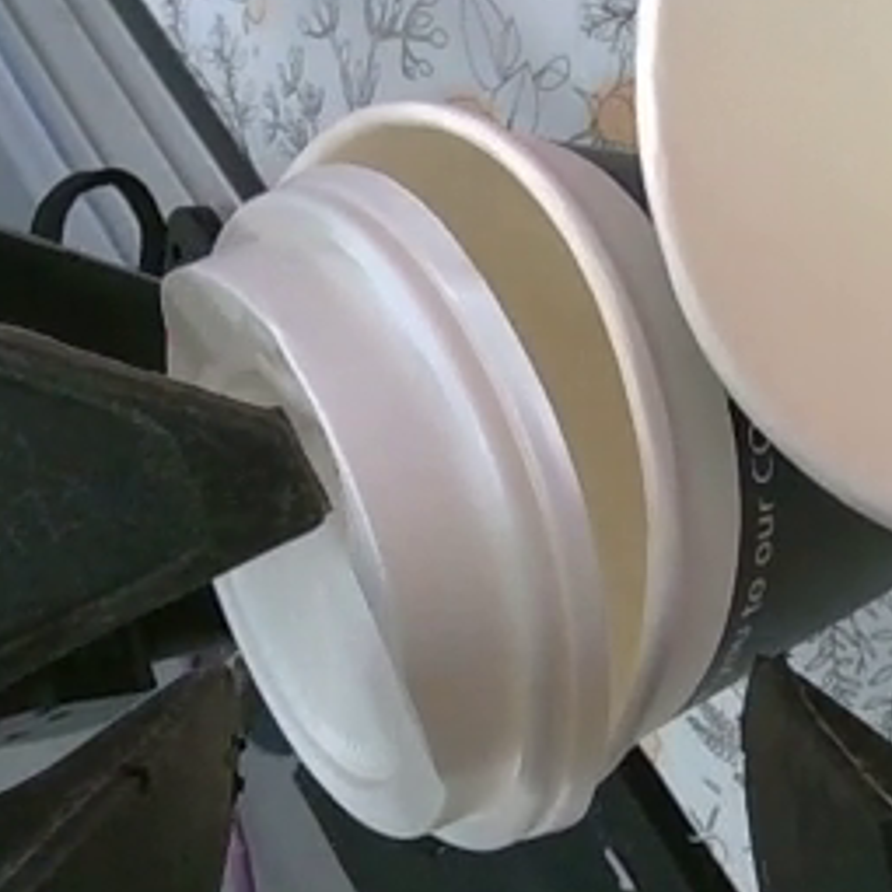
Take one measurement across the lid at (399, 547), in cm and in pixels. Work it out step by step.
Physical span: about 8.5 cm
Edge pixels: (290, 182), (489, 846)
Span in pixels = sqrt((489 - 290)^2 + (846 - 182)^2) = 693 px
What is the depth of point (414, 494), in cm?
14.5
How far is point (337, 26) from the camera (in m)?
0.35
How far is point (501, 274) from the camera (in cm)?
15.1
